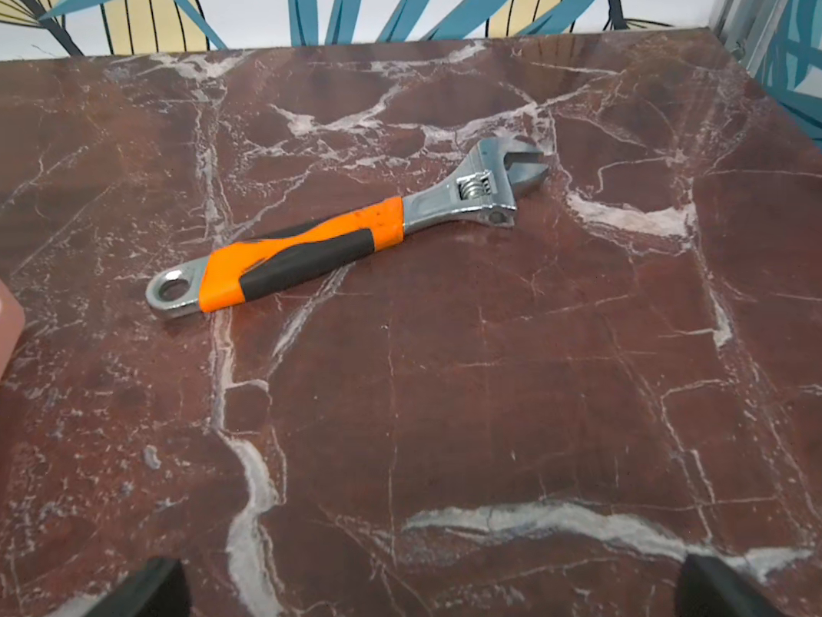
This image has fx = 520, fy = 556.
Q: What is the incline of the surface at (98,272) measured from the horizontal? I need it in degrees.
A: 0 degrees.
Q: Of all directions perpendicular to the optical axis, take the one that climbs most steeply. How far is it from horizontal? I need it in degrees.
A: 39 degrees.
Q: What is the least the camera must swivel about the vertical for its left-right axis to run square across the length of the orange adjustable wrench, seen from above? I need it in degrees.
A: 63 degrees.
